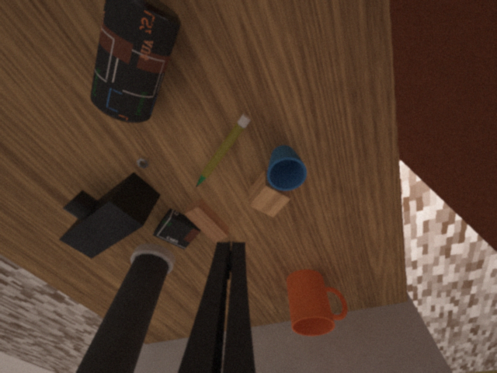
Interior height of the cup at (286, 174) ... 51 mm
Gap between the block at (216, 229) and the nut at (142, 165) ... 98 mm
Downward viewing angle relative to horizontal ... 54 deg
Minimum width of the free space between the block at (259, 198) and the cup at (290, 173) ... 9 mm
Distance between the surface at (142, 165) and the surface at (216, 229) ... 165 mm
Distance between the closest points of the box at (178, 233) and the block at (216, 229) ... 6 mm
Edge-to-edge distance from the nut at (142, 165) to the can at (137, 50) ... 77 mm
